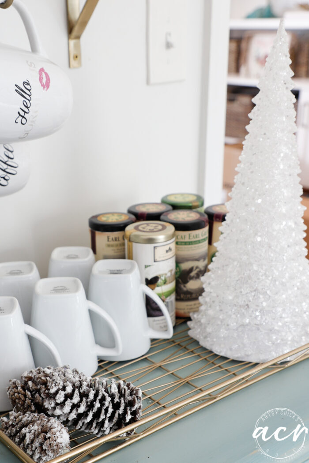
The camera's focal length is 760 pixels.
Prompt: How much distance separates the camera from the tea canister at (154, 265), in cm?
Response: 102.4 centimeters.

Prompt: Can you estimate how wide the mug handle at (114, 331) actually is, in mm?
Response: 34 millimeters.

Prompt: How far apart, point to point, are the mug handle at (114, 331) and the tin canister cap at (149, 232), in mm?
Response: 147 millimeters.

